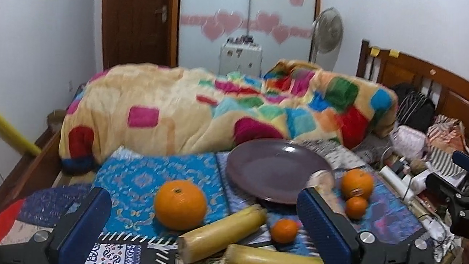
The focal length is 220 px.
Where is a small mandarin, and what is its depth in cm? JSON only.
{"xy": [283, 231], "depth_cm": 23.1}
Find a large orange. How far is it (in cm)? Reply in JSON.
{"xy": [181, 206], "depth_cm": 24.7}
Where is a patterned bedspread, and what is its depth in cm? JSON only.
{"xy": [131, 258], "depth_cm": 21.0}
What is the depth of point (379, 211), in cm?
26.3
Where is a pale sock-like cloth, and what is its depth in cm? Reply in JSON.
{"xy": [322, 178], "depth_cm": 27.9}
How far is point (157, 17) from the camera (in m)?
2.42
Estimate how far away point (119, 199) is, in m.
0.30
